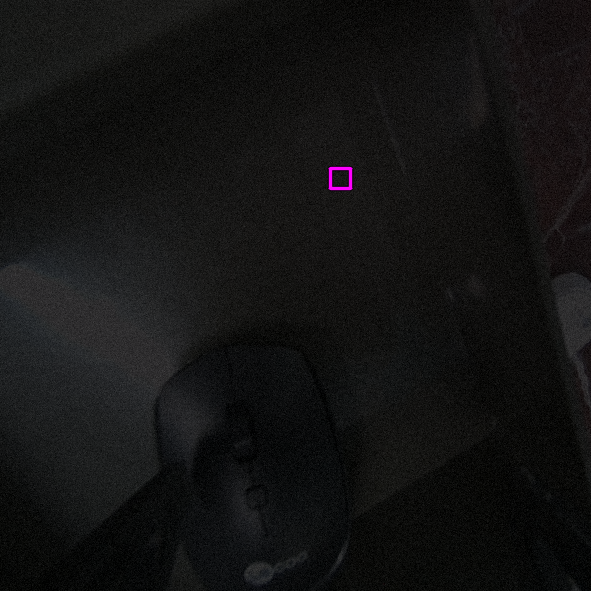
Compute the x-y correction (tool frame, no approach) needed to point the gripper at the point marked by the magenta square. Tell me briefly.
Correction is 0.2 cm to the left and 6.8 cm up.

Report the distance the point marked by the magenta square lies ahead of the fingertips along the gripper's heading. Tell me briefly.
Something like 6.3 cm.

